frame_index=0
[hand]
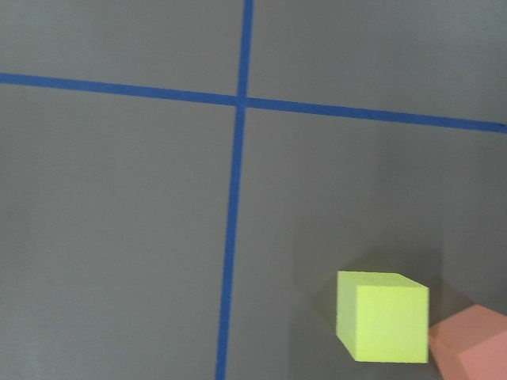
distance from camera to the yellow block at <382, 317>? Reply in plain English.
The distance between the lens and the yellow block at <382, 317> is 11.6 inches.
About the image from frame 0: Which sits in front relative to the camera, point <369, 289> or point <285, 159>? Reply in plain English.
Between point <369, 289> and point <285, 159>, the one closer to the camera is point <369, 289>.
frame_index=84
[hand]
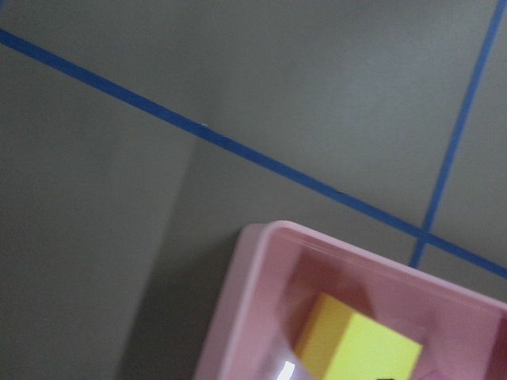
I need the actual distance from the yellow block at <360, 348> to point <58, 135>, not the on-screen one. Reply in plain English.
The Euclidean distance from the yellow block at <360, 348> to point <58, 135> measures 11.0 inches.
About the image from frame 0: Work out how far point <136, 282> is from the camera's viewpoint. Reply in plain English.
The camera depth at point <136, 282> is 14.2 inches.
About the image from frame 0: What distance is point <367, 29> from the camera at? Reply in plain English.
From where the picture was taken, point <367, 29> is about 14.4 inches away.
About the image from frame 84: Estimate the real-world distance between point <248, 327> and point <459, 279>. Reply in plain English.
The distance separating point <248, 327> and point <459, 279> is roughly 8.4 inches.
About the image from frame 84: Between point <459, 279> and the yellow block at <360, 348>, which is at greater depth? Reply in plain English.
From the camera's viewpoint, the farther of point <459, 279> and the yellow block at <360, 348> is point <459, 279>.
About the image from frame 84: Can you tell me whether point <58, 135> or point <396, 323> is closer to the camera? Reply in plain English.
Comparing point <58, 135> with point <396, 323>, the nearer to the camera is point <58, 135>.
